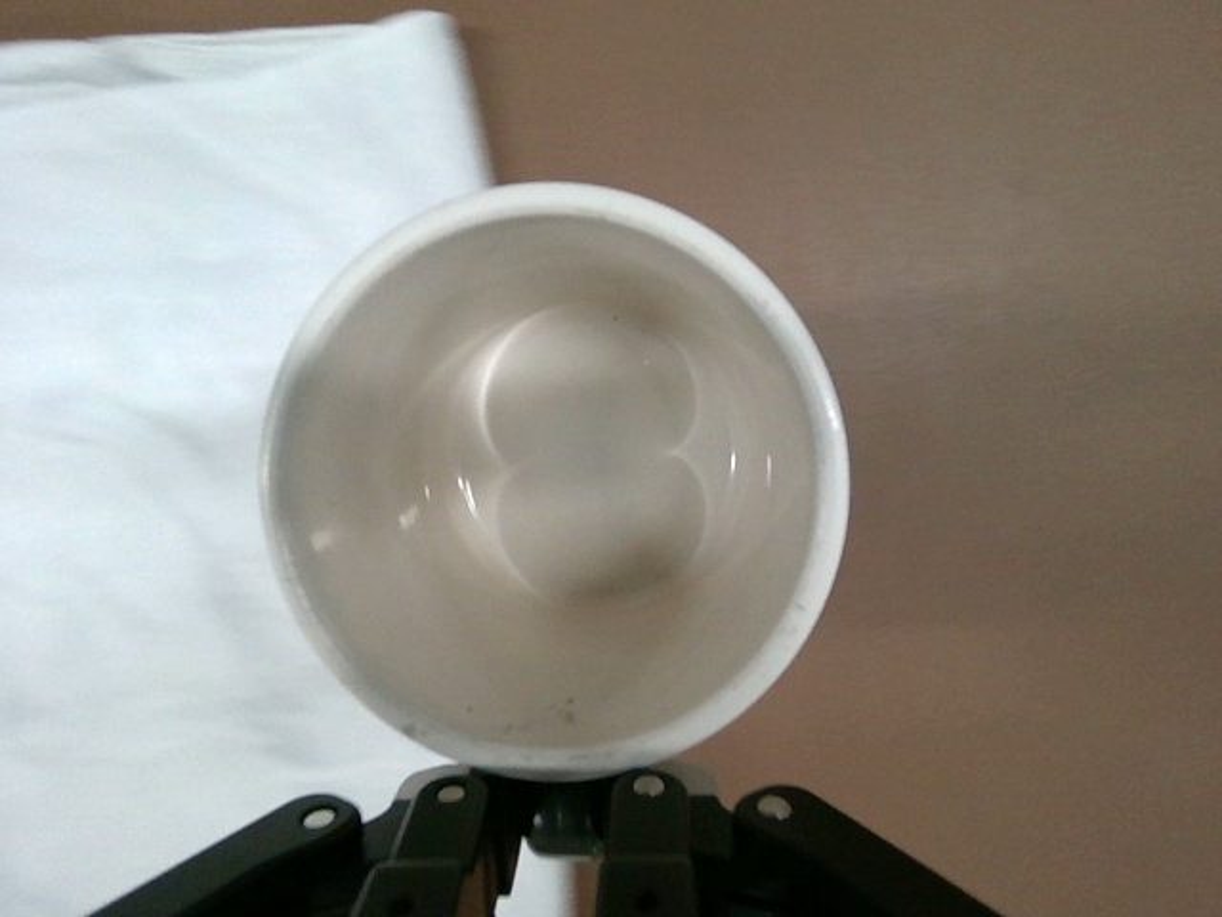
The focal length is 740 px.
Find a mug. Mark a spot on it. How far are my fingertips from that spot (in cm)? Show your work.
Where the fingertips would meet: at (567, 730), depth ~ 16.4 cm
Mug: at (556, 478), depth ~ 20.4 cm
Ahead = object depth - fingertip depth = 20.4 - 16.4 = 4.0 cm
Right of the fingertips ~ -0.5 cm
Down from the fingertips ~ -5.5 cm
Total distance = sqrt(ahead**2 + right**2 + down**2) = sqrt(4.0**2 + (-0.5)**2 + (-5.5)**2) = 6.8 cm
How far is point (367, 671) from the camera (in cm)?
12.9
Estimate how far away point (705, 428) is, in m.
0.197
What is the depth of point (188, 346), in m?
0.285
